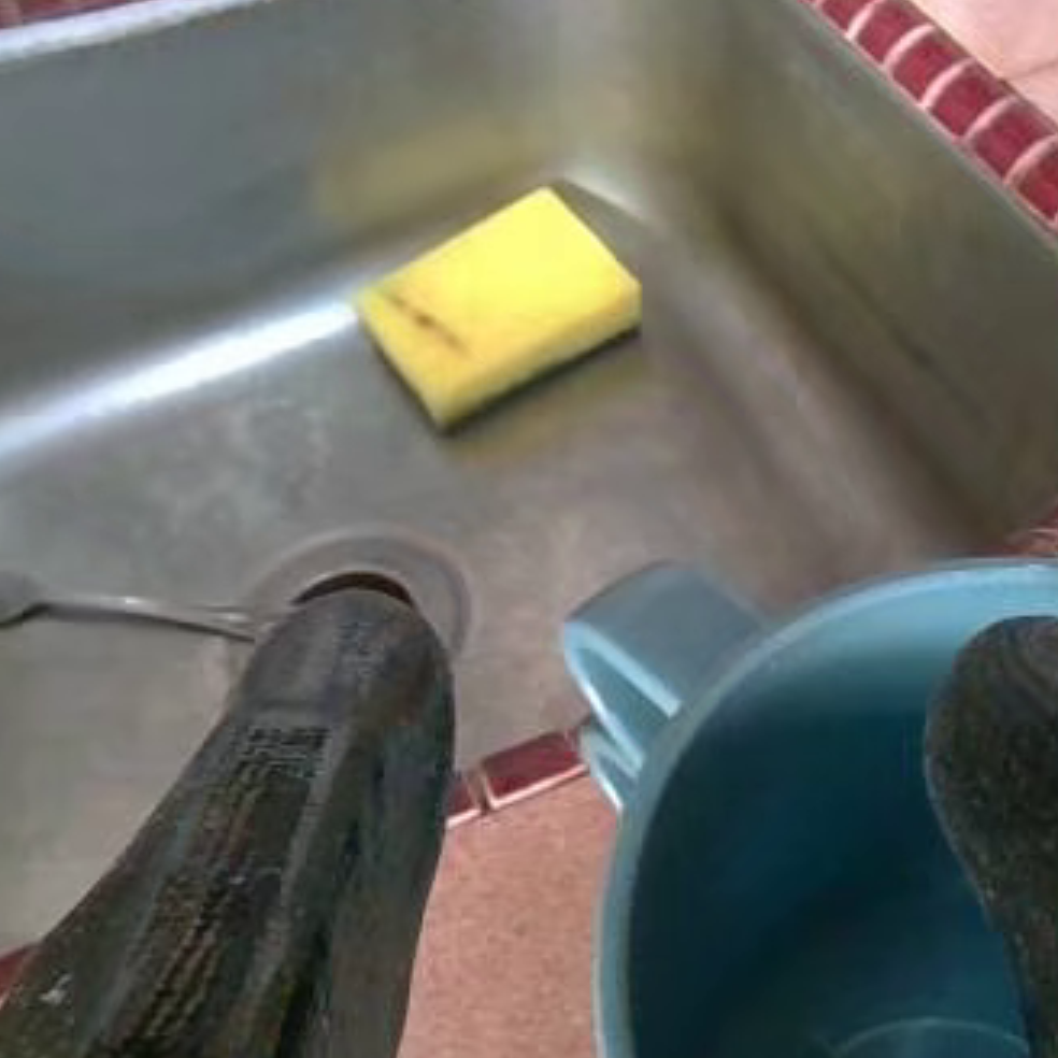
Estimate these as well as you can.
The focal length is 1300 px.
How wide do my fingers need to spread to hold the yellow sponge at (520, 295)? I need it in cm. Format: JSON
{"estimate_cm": 9.2}

